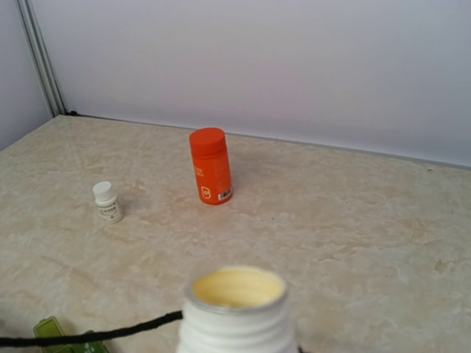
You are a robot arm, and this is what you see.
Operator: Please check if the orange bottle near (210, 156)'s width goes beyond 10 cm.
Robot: no
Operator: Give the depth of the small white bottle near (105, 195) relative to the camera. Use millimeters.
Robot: about 530 mm
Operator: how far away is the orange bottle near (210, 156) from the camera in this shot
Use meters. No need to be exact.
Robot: about 0.52 m
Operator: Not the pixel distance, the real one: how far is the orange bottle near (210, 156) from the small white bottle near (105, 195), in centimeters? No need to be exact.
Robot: about 16 cm
